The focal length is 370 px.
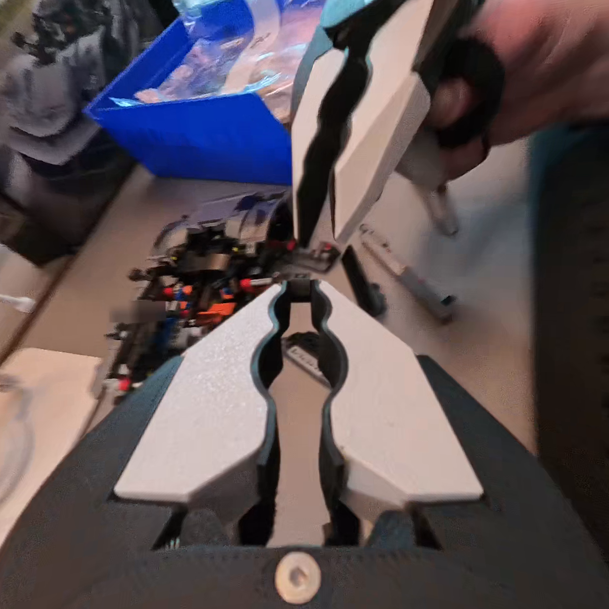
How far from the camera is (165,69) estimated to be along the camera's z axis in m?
0.499

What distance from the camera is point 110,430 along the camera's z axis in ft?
0.240

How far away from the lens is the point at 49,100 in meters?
0.450

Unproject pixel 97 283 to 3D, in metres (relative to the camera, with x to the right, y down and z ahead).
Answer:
(-0.238, -0.023, 0.421)

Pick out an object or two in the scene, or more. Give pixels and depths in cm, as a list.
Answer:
- blue bin (195, 136): 37.6 cm

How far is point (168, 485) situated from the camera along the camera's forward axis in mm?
63

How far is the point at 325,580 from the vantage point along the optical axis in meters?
0.047

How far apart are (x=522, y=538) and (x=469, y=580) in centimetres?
1.5

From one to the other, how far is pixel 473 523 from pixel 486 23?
0.652ft

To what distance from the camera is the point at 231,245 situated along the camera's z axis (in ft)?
1.011

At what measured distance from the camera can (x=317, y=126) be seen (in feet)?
0.545

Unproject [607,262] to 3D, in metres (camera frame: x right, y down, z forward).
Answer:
(0.161, -0.022, 0.197)

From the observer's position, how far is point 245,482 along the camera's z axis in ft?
0.220

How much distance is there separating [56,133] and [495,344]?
0.535 meters

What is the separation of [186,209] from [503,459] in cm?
43.0
